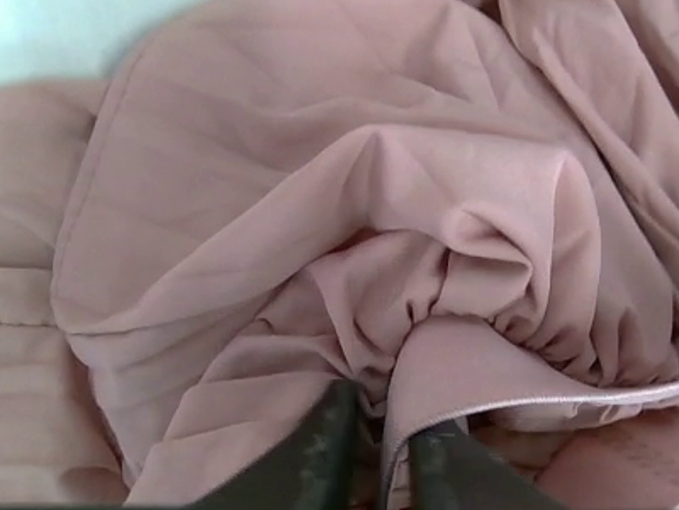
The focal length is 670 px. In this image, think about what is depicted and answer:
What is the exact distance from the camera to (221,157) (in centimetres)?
17.5

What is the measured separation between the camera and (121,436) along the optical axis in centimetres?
17.6

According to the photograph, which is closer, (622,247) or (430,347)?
(430,347)

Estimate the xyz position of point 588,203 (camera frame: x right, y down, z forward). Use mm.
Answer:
(57, -12, 152)

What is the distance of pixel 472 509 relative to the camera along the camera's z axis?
0.252 feet

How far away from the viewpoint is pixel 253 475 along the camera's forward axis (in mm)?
92

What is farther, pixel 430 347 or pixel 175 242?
pixel 175 242

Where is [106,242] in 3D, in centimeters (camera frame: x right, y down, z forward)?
(-6.0, -0.3, 17.5)

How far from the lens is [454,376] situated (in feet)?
0.398

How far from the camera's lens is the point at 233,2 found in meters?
0.173

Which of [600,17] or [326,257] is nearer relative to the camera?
[326,257]

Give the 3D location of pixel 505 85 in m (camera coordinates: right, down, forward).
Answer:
(0.044, -0.045, 0.180)

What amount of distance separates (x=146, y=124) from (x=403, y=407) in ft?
0.332

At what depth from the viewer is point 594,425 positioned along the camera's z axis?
0.531 feet

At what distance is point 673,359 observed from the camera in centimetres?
17.1

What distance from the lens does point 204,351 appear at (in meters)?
0.167

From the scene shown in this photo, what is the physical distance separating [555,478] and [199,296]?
0.095 metres

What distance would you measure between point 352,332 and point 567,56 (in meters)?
0.098

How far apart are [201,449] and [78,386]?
2.60 inches
